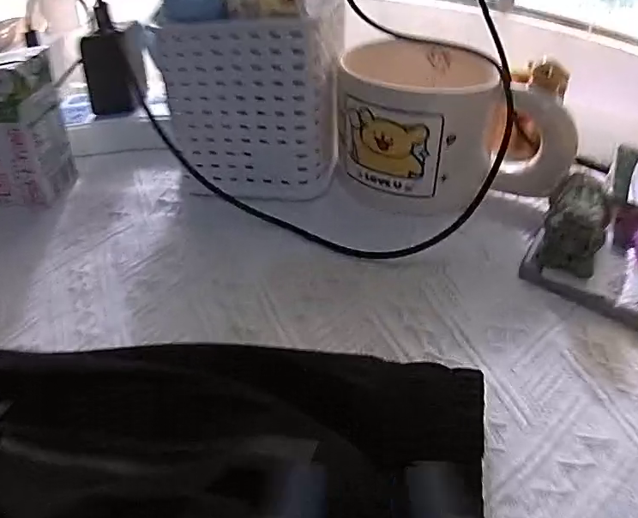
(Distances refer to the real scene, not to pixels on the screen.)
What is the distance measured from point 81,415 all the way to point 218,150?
0.180 metres

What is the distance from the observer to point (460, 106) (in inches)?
10.77

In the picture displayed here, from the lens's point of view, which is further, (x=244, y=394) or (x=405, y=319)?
(x=405, y=319)

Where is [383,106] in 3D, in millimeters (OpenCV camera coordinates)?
(34, -84, 279)

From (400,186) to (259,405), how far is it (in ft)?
0.537

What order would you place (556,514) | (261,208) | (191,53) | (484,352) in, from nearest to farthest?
(556,514), (484,352), (191,53), (261,208)

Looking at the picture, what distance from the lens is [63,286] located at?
0.284 metres

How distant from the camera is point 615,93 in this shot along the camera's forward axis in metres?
1.631

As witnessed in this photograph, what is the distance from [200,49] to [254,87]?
0.039m

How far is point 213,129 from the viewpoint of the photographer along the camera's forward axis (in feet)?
1.013

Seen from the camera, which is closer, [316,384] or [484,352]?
[316,384]

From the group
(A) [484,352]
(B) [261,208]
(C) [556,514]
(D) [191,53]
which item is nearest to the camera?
(C) [556,514]

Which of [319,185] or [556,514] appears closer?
[556,514]

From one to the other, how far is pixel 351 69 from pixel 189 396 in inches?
8.41

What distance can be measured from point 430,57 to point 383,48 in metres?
0.030

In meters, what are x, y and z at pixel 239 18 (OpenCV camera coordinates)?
(-0.044, -0.130, 0.261)

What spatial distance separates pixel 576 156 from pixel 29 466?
352 mm

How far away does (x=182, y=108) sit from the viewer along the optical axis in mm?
303

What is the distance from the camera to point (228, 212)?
0.324 metres

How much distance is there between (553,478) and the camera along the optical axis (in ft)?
0.603

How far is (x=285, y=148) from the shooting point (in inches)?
12.15

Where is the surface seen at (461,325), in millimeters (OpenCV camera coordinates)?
(70, 32, 249)

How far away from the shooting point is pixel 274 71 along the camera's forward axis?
278 mm
